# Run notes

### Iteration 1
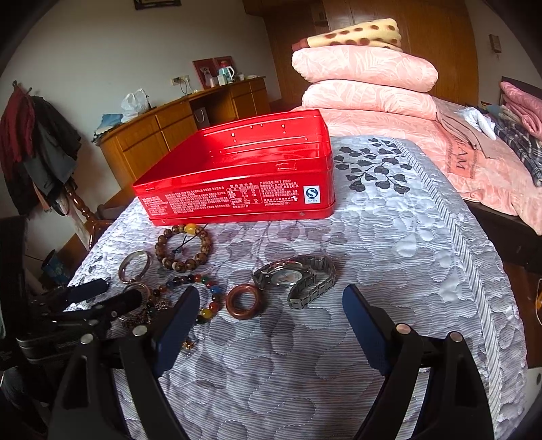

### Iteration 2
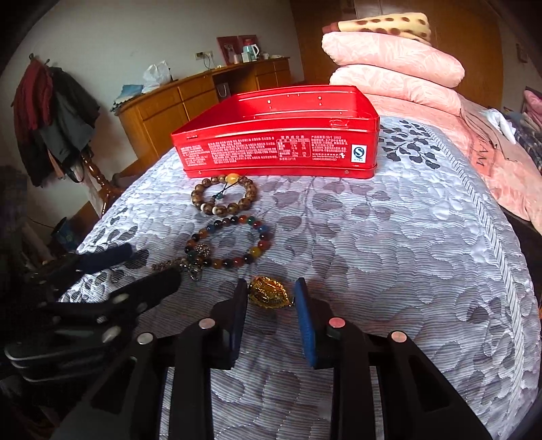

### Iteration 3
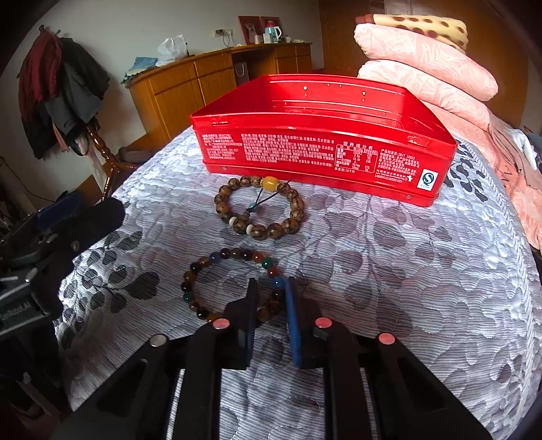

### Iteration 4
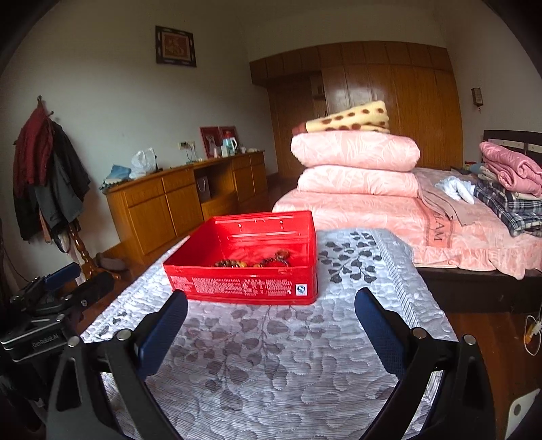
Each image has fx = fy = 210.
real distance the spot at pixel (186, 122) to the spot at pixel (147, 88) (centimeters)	70.3
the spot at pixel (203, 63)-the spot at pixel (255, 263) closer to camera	spot at pixel (255, 263)
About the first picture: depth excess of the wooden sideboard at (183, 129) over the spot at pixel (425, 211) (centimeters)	135.9
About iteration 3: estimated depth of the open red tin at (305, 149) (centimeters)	16.0
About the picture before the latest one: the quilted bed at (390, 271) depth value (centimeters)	12.4
